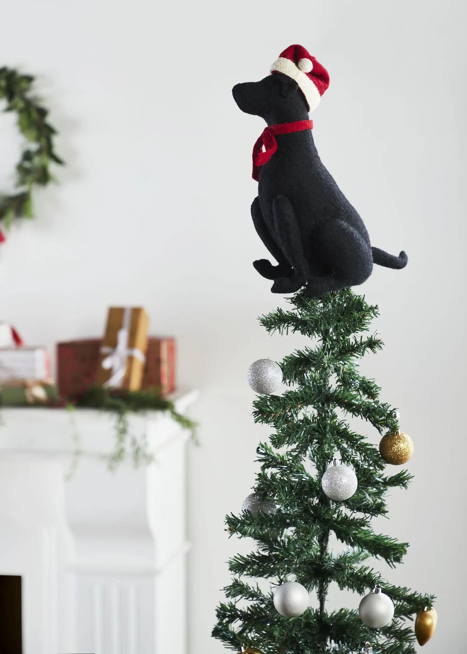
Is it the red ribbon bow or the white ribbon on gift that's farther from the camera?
The white ribbon on gift

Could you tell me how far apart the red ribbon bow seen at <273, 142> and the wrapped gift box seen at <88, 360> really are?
0.64 m

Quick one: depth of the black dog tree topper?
1.15 m

